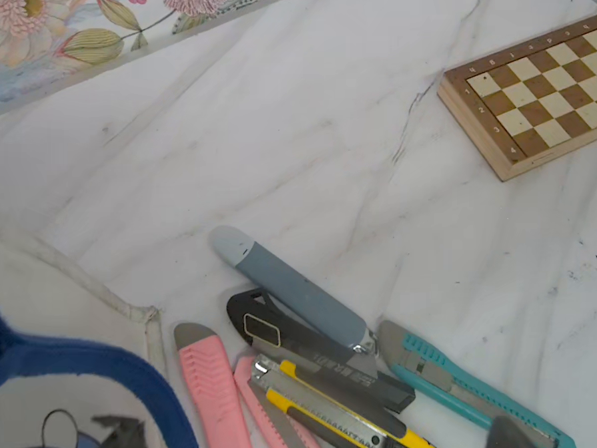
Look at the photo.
650 millimeters — is the surface at (553, 356) closer than that to the camera?
A) No
B) Yes
B)
Is the surface at (407, 259) or the surface at (429, 49) the nearer one?
A) the surface at (407, 259)
B) the surface at (429, 49)
A)
What's the distance to the surface at (467, 246) from the camera position?
A) 203 millimeters
B) 401 millimeters
B)
Tell me the distance from the viewpoint to the surface at (203, 183).
A) 298 millimeters
B) 439 millimeters
C) 138 millimeters
D) 203 millimeters
B)
Estimate how far from the lens the surface at (444, 394) is.
A) 338 millimeters
B) 1229 millimeters
C) 645 millimeters
A)
camera to the surface at (261, 333) distance pls
A) 358 millimeters
B) 693 millimeters
C) 1340 millimeters
A)
How far would I have to move to get from the surface at (203, 183) to the surface at (261, 333) in a straight line?
A) 156 millimeters
B) 259 millimeters
A)
